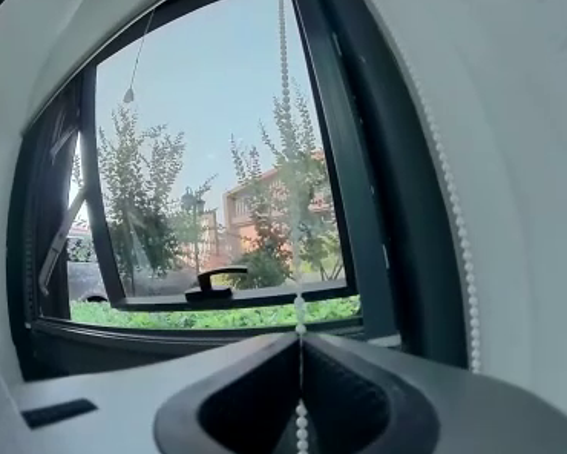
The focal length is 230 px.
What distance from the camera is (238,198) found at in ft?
1.62

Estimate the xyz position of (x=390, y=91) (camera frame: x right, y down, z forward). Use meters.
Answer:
(0.100, -0.130, 0.188)

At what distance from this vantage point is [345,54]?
24.0cm

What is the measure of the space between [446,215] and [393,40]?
18.4 centimetres

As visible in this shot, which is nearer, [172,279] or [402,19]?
[402,19]

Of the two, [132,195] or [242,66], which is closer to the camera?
[242,66]

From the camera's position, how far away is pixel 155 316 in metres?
0.56

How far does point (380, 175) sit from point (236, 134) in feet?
1.20

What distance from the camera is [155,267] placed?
0.56 metres

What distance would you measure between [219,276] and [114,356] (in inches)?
10.59

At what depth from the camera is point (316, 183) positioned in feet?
1.46

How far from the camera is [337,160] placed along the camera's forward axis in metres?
0.23

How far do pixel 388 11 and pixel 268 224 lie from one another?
0.41 meters

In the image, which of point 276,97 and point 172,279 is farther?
point 172,279

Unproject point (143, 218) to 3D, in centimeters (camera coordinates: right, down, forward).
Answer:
(-36.5, -2.0, 55.9)

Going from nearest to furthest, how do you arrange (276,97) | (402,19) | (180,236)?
(402,19)
(276,97)
(180,236)

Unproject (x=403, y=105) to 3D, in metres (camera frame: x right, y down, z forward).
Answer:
(0.111, -0.114, 0.183)

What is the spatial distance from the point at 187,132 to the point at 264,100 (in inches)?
7.73

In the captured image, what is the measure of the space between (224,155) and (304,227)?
235 mm

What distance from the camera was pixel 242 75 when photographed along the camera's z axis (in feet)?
1.52

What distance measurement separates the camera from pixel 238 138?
0.48 meters

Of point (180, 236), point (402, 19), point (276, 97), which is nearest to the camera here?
point (402, 19)

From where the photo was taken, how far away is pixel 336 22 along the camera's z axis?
0.24 meters
